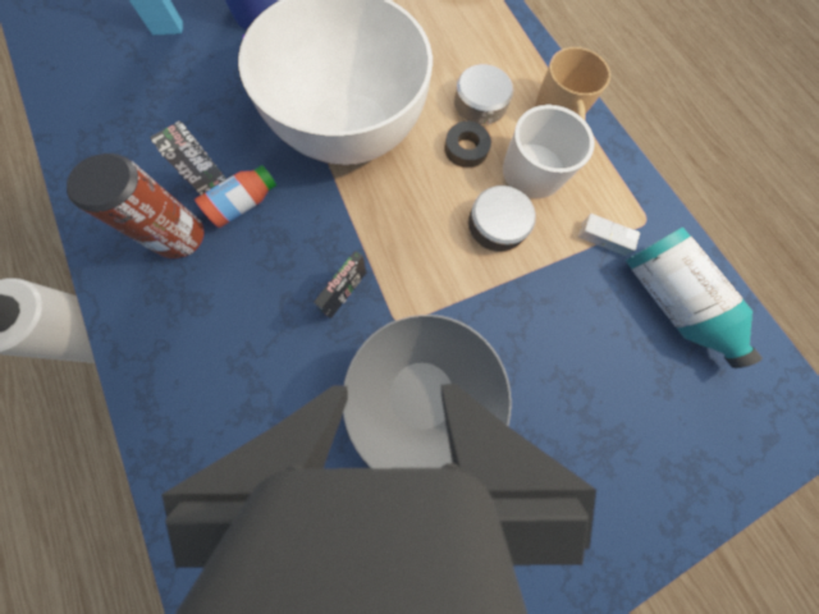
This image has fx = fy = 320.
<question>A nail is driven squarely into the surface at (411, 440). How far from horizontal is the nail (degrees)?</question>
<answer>35</answer>
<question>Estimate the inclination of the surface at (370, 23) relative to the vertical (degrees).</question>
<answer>11</answer>
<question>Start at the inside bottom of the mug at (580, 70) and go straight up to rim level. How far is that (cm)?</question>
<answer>6.4</answer>
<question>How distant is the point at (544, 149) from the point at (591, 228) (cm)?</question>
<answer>14.6</answer>
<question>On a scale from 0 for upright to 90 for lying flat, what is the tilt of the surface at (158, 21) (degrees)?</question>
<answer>0</answer>
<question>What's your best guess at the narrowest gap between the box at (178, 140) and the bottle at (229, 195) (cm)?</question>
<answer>0.7</answer>
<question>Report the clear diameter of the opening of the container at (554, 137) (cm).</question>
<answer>9.5</answer>
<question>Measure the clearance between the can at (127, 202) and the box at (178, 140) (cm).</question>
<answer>2.7</answer>
